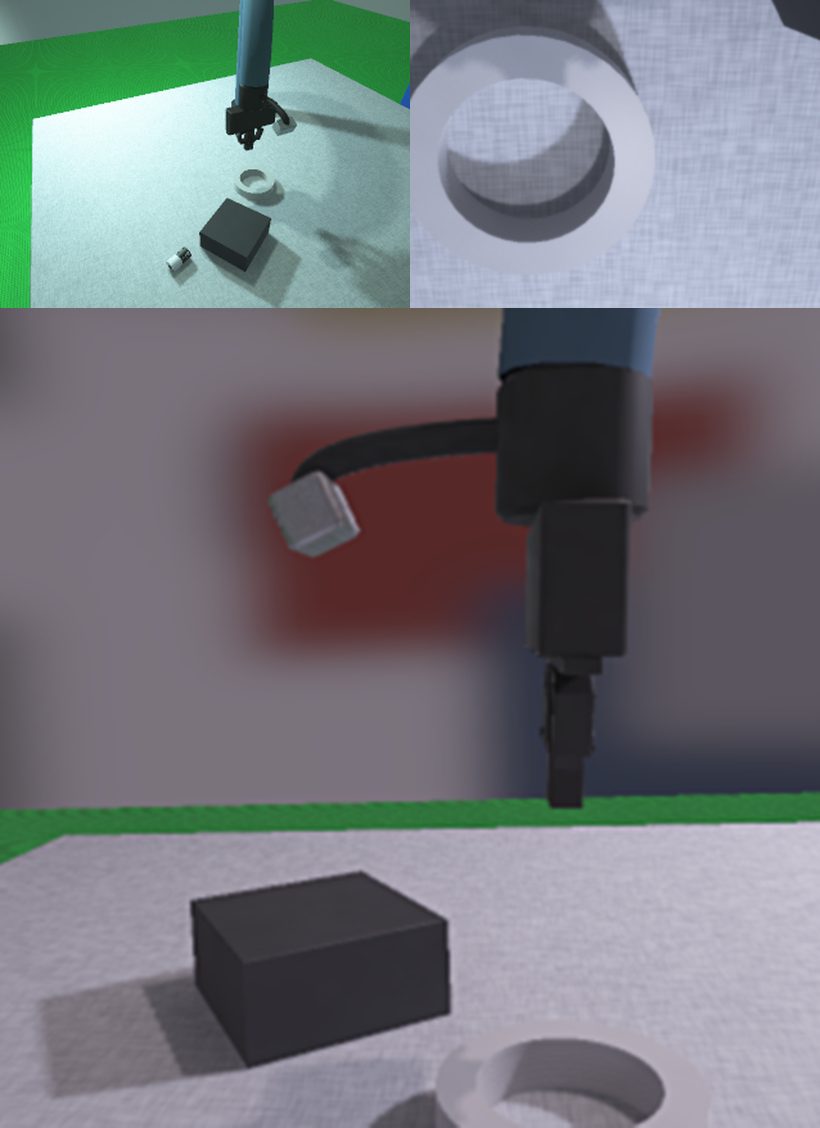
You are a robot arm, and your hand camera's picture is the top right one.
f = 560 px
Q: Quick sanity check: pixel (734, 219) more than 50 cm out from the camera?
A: No
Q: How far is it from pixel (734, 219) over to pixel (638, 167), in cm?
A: It comes to 7 cm.
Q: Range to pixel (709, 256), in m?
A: Close to 0.29 m.
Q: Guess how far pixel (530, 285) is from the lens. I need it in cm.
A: 29 cm from the camera.
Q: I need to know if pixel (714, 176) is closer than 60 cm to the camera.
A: Yes
